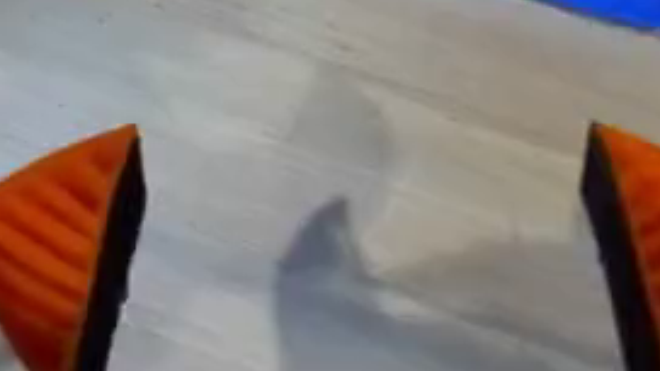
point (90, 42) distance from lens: 44.2 cm
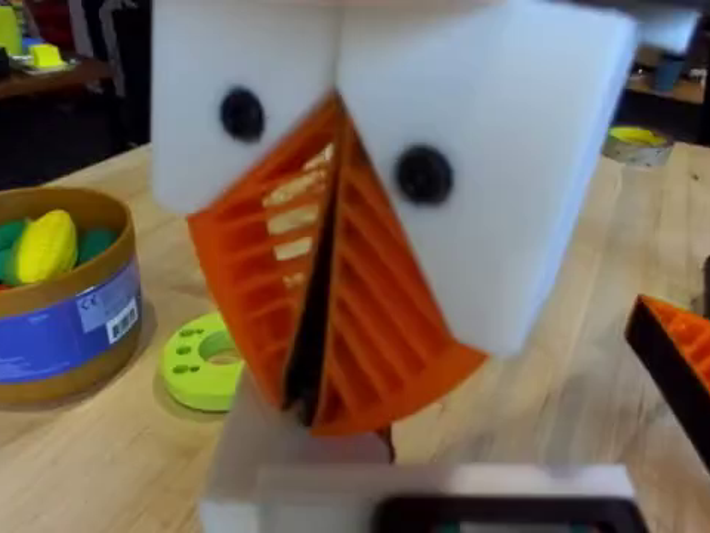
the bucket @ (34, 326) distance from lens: 32.3 cm
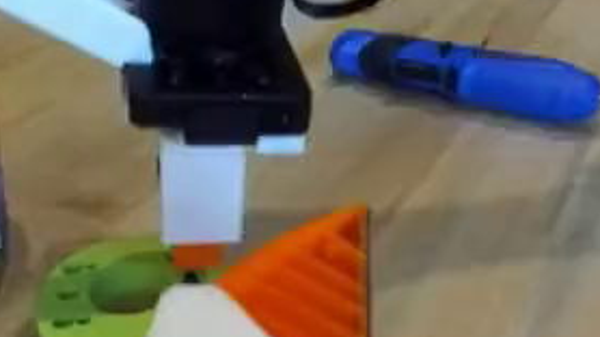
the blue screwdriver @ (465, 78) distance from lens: 56.6 cm
